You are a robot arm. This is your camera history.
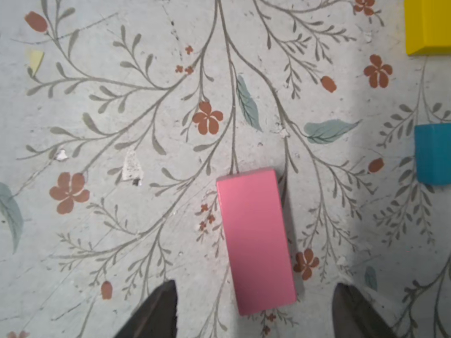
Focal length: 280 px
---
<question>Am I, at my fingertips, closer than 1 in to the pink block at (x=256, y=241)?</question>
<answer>no</answer>
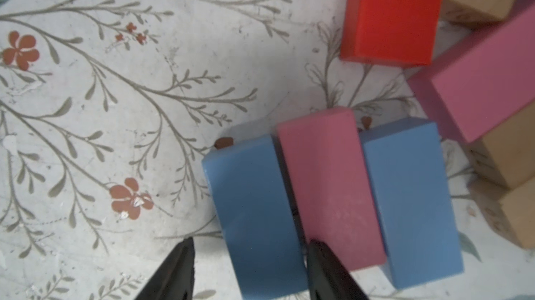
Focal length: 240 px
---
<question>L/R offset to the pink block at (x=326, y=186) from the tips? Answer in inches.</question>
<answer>1.1 in to the right</answer>
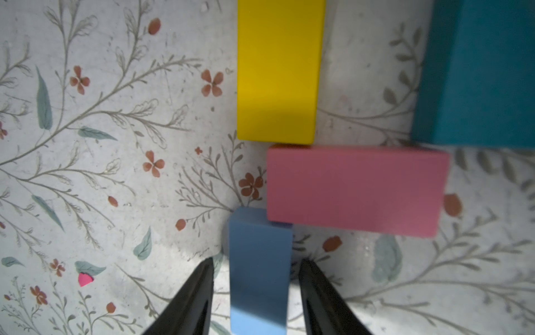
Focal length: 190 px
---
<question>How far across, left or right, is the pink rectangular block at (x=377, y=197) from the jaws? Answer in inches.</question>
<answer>1.6 in to the right</answer>
